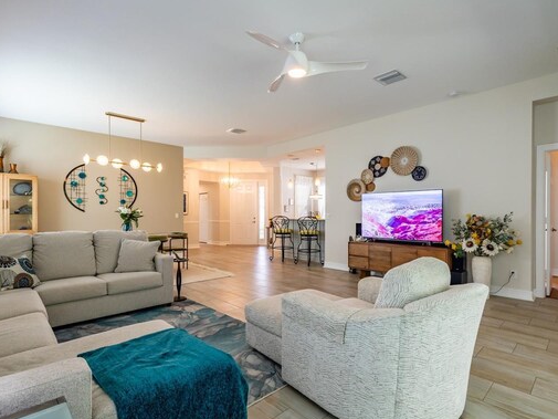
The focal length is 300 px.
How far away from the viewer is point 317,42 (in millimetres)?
2998

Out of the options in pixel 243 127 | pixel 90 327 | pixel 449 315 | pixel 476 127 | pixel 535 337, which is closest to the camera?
pixel 449 315

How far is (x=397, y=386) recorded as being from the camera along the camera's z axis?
1491 millimetres

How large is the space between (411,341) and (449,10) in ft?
8.70

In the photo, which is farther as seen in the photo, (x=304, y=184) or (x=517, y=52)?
(x=304, y=184)

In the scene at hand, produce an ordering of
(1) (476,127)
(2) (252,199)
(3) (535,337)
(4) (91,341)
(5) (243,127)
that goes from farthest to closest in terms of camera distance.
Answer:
1. (2) (252,199)
2. (5) (243,127)
3. (1) (476,127)
4. (3) (535,337)
5. (4) (91,341)

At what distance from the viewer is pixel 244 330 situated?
9.92 ft

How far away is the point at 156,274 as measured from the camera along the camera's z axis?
3790 millimetres

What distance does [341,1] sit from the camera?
2.42m

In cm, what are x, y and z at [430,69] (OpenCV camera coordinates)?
(180, -165, 353)

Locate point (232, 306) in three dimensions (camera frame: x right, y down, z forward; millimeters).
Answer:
(-568, 1215, 3777)

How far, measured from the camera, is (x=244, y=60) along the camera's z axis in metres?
3.41

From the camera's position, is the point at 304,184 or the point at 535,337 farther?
the point at 304,184

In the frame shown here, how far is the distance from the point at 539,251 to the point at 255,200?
332 inches

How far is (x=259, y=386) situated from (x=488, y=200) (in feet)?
13.0

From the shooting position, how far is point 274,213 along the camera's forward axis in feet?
34.7

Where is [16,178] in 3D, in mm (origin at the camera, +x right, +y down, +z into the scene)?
(-4561, -530, 5535)

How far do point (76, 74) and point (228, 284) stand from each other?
346cm

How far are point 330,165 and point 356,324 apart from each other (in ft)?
16.3

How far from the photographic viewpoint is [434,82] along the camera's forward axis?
12.7 ft

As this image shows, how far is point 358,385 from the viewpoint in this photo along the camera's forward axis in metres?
1.58

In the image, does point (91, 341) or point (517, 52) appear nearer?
point (91, 341)

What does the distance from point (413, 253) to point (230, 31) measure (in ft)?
12.2
